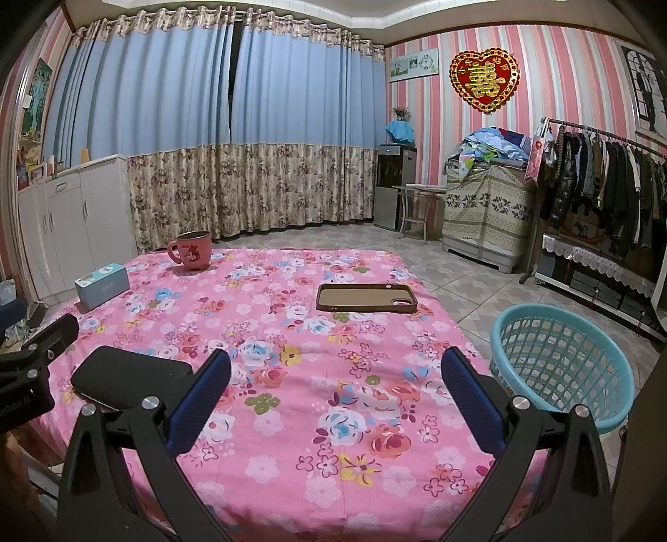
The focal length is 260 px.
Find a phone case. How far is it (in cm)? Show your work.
Location: (366, 298)
Edge pixels: (316, 297), (416, 299)
Apparent size = √((416 − 316)² + (299 − 297)²) = 100 px
Real size ≈ 15.6 cm
Depth = focal length × real size / apparent size = 260 × 15.6 / 100 = 40.6 cm
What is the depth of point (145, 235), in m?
1.850
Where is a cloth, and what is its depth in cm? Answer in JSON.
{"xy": [292, 334], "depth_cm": 30.3}
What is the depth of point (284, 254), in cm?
56.3
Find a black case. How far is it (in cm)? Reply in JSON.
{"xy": [125, 377], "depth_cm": 17.2}
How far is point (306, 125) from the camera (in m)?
2.424
